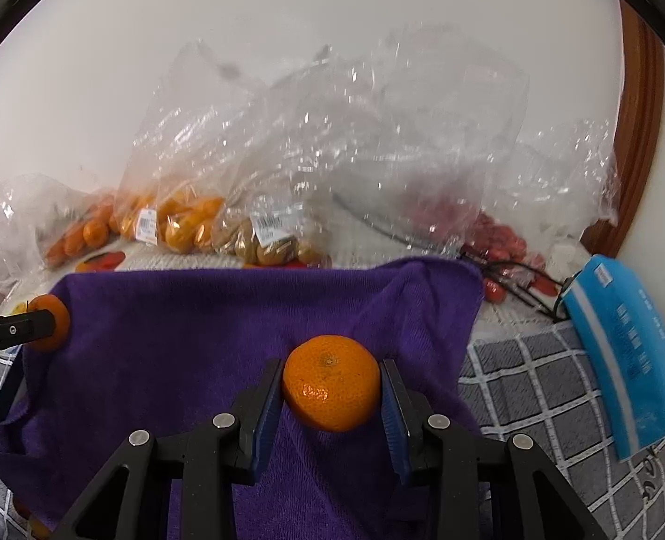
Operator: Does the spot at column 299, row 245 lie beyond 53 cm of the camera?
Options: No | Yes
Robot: No
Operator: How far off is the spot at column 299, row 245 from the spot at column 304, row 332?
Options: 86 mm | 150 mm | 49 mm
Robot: 86 mm
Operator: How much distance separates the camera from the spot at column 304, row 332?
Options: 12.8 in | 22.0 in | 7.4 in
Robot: 7.4 in
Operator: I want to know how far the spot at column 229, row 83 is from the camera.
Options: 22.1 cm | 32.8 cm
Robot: 22.1 cm
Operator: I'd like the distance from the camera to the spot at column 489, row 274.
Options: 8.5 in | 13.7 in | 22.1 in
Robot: 8.5 in
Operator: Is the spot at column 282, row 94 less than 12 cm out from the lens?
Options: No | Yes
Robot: No
